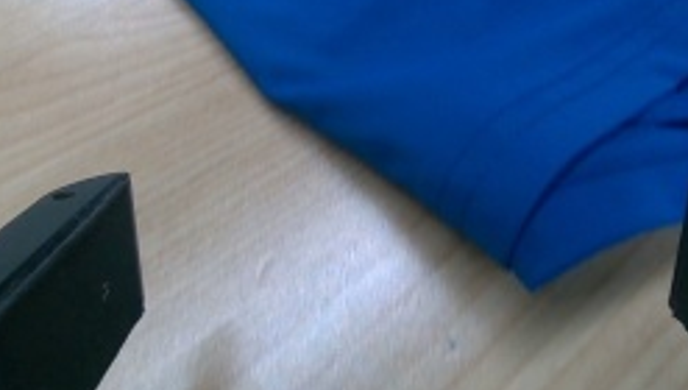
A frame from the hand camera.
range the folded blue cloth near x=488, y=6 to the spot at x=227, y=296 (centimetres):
10.5
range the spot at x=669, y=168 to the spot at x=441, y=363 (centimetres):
6.5
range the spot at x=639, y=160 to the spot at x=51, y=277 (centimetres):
11.7
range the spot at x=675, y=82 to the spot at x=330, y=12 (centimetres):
9.1
